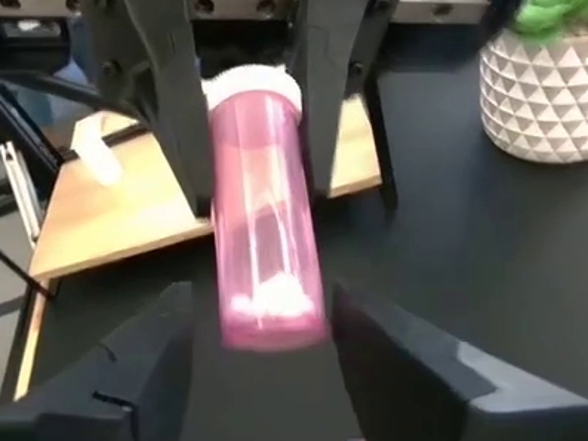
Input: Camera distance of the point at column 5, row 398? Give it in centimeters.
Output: 45.6
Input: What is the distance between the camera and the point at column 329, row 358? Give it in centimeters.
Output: 40.1
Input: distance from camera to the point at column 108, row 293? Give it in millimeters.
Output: 519
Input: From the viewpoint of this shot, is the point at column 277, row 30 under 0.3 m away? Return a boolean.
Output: true
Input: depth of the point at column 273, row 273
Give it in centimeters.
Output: 9.8
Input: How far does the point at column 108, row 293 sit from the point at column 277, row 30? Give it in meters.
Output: 0.428
